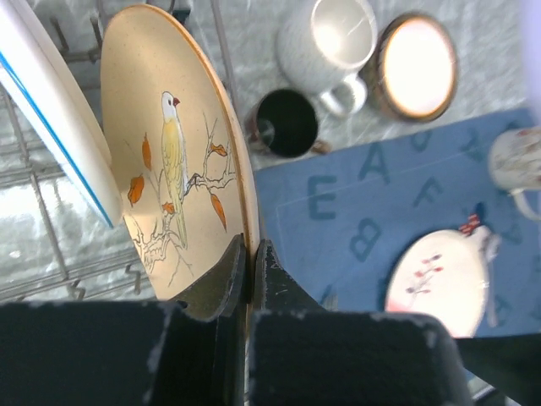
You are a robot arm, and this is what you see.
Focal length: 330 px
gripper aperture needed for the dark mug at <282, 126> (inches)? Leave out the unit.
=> 2.7
